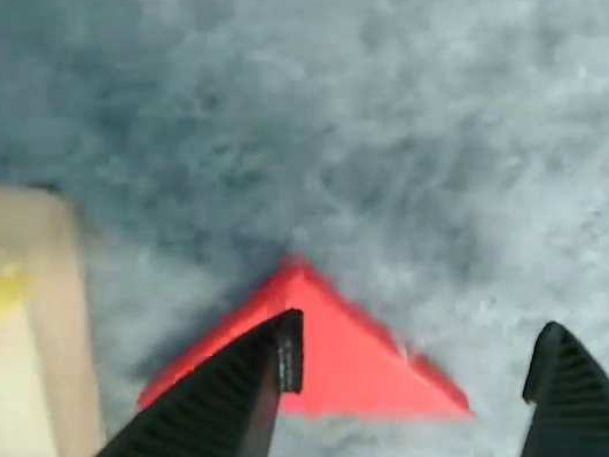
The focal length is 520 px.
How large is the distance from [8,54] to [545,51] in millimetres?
109

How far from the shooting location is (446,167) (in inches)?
4.57

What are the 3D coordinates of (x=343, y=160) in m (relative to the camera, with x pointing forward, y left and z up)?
(0.117, -0.009, 0.015)

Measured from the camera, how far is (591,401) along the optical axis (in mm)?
88

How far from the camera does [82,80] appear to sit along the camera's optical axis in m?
0.112

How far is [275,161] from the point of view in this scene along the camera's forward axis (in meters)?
0.118

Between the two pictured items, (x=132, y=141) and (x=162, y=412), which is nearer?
(x=162, y=412)

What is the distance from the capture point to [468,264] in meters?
0.129

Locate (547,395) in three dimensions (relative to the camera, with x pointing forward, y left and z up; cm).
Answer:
(9.1, -4.4, -3.0)

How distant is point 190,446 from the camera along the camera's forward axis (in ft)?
0.275

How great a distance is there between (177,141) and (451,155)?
0.061 metres

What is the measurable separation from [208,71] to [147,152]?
24 millimetres

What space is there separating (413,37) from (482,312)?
7.4cm

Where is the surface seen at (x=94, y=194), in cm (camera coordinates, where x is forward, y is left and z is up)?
(12.5, 4.9, 0.8)

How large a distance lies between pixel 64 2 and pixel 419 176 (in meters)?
0.081

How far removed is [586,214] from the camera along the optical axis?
0.119 metres

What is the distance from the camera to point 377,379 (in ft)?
0.461

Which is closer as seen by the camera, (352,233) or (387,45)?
(387,45)

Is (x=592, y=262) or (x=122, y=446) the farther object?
(x=592, y=262)

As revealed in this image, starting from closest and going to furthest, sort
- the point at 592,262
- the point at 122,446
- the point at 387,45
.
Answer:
the point at 122,446, the point at 387,45, the point at 592,262

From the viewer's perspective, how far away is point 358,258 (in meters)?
0.130

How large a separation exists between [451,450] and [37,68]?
15.5 cm

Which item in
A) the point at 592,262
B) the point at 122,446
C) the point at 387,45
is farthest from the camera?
the point at 592,262
